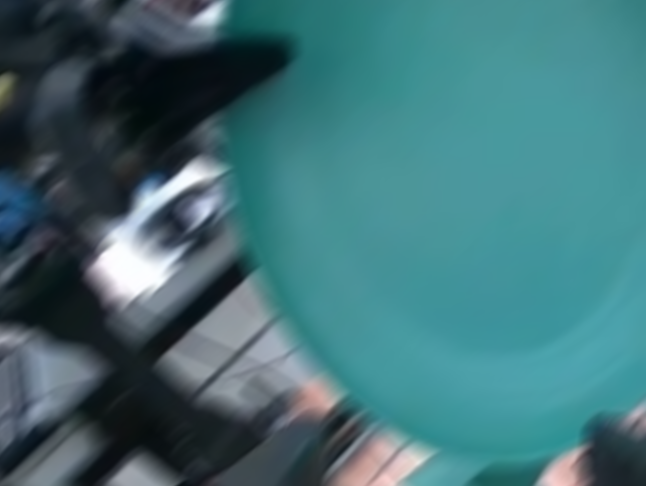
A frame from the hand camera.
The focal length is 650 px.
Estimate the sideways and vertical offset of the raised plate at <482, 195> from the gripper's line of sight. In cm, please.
right: 2.4 and up: 1.5

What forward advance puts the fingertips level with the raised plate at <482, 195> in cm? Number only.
18.3

